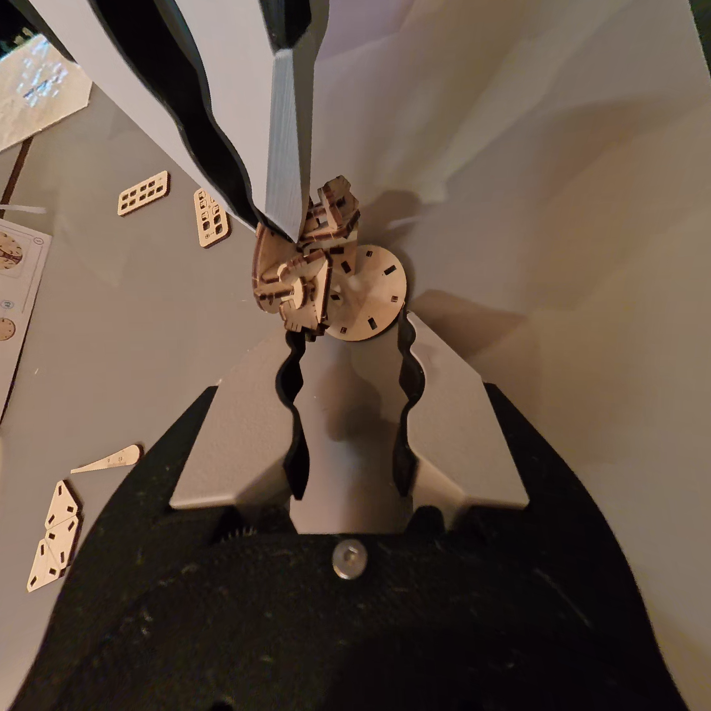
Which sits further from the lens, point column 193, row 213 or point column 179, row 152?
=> Point column 193, row 213
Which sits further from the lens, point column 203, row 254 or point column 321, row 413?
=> Point column 203, row 254
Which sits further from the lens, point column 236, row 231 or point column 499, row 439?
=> Point column 236, row 231
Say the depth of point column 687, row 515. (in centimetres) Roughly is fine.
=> 10 centimetres
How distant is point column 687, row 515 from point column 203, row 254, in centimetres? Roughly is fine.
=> 28 centimetres
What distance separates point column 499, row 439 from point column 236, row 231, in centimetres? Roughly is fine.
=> 21 centimetres
